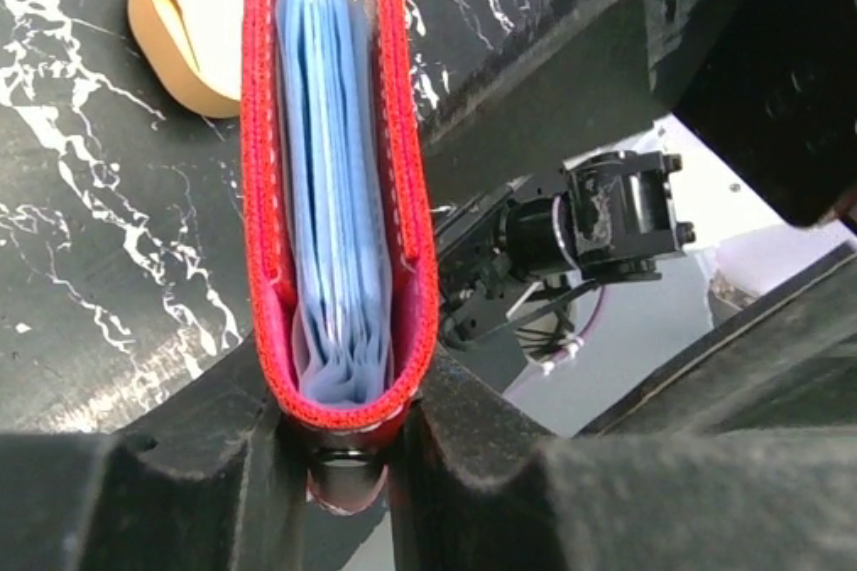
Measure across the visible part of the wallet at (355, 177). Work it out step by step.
Real span ≈ 2.1 cm
Edge pixels: (244, 184), (421, 173)
Span in pixels = √((421 - 244)² + (184 - 173)²) = 177 px
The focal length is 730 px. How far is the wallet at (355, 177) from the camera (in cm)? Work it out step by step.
Depth = focal length × real span / span in pixels = 730 × 2.1 / 177 = 8.7 cm
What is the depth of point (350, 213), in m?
0.088
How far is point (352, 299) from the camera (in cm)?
8.3
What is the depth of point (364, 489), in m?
0.102
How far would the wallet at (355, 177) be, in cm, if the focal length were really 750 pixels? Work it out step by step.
Depth = focal length × real span / span in pixels = 750 × 2.1 / 177 = 8.9 cm
